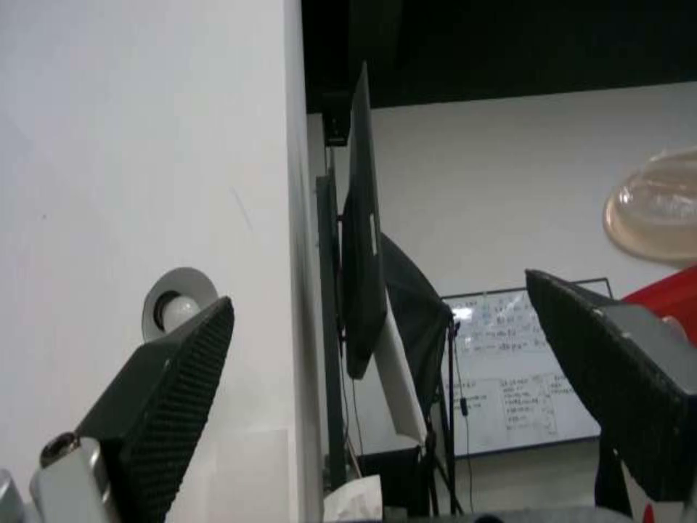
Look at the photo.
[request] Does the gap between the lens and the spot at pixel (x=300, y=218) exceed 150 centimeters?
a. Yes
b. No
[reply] b
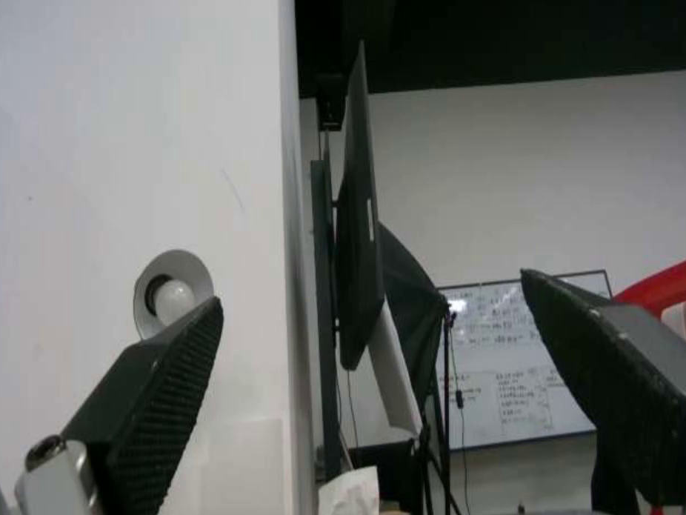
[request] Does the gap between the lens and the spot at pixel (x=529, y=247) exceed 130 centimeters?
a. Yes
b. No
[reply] a
